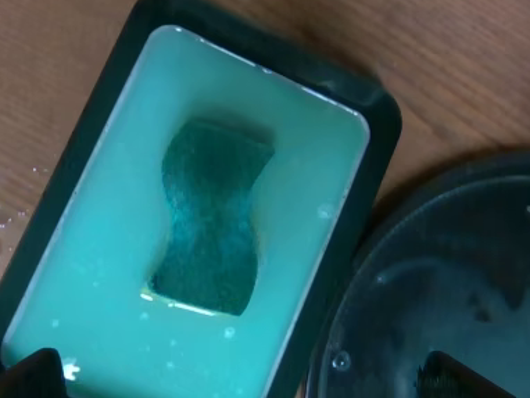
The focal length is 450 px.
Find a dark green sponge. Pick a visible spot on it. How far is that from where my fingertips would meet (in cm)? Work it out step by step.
Where the fingertips would meet: pixel (237, 374), depth ~ 9.5 cm
Dark green sponge: pixel (218, 154), depth ~ 28.7 cm
Forward = object depth - fingertip depth = 28.7 - 9.5 = 19.2 cm
Right of the fingertips ~ -1.4 cm
Down from the fingertips ~ -7.2 cm
Total distance = sqrt(forward**2 + right**2 + down**2) = sqrt(19.2**2 + (-1.4)**2 + (-7.2)**2) = 20.6 cm
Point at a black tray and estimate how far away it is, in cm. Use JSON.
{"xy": [455, 290], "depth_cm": 33.2}
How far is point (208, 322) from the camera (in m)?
0.305
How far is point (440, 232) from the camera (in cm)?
32.9
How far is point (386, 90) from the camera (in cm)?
30.5
